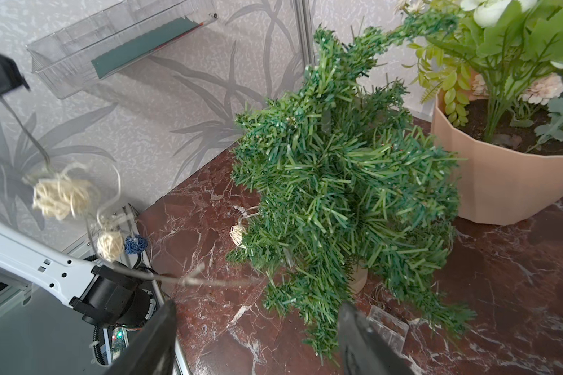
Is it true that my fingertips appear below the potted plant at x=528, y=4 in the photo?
yes
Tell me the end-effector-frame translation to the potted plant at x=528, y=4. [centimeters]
29 centimetres to the right, 12 centimetres up and 24 centimetres forward
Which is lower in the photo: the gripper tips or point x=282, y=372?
point x=282, y=372
